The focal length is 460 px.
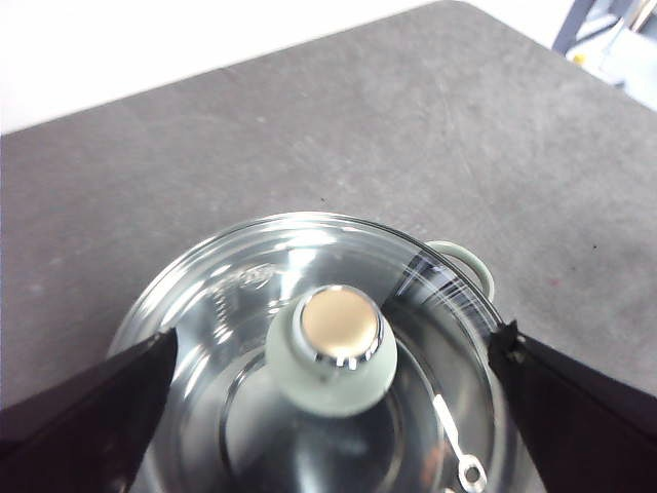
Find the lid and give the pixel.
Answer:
(246, 308)

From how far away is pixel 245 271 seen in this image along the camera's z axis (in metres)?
0.312

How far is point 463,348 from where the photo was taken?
1.021 ft

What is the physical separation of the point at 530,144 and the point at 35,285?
63.6 centimetres

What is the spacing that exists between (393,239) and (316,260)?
2.31 inches

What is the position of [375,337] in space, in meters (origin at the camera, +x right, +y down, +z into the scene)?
(0.020, 0.046, 0.237)

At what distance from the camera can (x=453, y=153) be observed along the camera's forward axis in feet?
2.102

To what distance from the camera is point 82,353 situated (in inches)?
15.97

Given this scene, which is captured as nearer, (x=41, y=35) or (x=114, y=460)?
(x=114, y=460)

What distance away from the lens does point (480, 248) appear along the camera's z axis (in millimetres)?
539

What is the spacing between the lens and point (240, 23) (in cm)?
66.7

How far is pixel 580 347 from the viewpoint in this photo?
0.472m

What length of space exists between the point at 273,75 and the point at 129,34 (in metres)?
0.205

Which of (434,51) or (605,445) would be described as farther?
(434,51)

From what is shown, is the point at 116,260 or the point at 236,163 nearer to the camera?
the point at 116,260

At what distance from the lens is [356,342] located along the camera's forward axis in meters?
0.231

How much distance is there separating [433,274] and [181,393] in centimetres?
18.3

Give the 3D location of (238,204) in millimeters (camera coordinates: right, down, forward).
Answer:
(-110, -48, 528)
